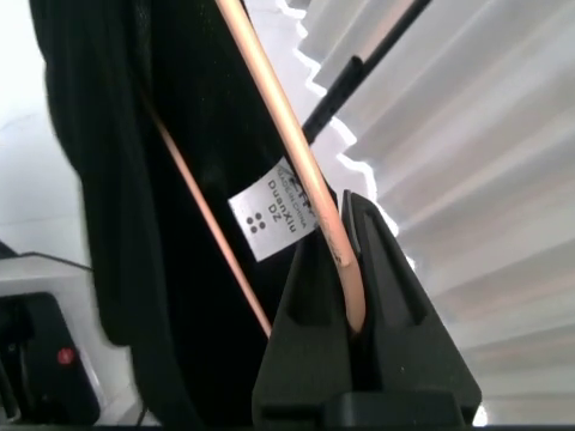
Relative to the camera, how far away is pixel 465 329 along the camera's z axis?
130.1 centimetres

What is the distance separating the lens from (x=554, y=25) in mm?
917

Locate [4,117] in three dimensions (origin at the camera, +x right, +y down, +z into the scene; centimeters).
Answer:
(-81.5, -28.1, 115.1)

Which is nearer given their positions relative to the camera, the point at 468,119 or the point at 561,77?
the point at 561,77

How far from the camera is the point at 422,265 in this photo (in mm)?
1423

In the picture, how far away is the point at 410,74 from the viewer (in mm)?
1300

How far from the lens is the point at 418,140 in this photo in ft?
4.41

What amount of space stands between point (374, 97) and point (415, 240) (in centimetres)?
55.9

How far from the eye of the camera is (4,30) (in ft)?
4.12

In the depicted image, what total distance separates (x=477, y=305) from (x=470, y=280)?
3.66 inches

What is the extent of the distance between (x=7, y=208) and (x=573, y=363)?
5.204ft

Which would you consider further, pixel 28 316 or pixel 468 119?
pixel 468 119

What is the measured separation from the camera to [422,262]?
56.00 inches

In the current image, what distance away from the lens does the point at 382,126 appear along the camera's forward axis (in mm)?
1437

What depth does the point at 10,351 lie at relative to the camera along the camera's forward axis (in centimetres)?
76.2

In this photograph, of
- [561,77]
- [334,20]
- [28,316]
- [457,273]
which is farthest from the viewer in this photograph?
[334,20]

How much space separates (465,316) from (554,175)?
22.55 inches

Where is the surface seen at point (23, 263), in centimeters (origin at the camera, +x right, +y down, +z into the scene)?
(-53.3, 9.8, 80.6)

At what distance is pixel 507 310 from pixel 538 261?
20.9 cm

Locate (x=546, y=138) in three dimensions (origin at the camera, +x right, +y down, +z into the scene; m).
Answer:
(0.679, -0.203, 0.975)

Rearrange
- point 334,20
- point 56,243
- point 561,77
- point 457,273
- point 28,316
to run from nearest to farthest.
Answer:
point 28,316, point 561,77, point 56,243, point 457,273, point 334,20

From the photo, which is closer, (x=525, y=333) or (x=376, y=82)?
(x=525, y=333)

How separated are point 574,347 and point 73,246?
139.1 cm
